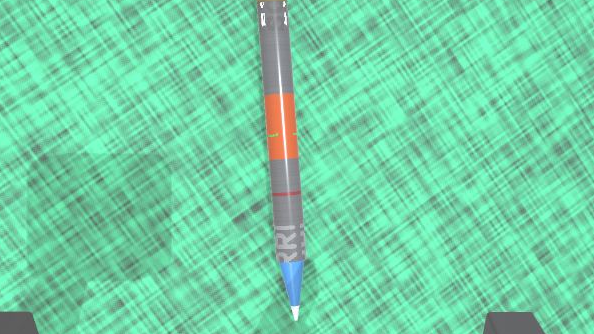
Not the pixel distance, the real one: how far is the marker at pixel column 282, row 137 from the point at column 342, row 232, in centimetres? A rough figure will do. 5
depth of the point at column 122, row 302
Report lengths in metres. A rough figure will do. 0.20
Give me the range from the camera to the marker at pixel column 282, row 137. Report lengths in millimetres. 192
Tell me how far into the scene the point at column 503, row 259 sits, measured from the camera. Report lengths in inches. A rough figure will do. 8
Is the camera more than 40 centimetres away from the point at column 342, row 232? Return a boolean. false
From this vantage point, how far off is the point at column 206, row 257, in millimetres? 201
